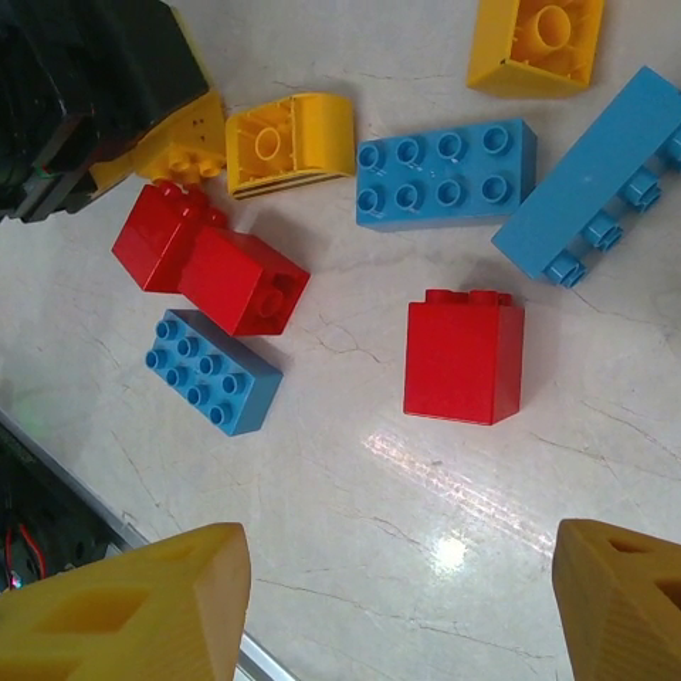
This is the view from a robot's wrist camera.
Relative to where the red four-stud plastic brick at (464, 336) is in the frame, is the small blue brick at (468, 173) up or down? up
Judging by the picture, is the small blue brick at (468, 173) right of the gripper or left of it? right
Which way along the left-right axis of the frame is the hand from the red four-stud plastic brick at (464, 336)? left
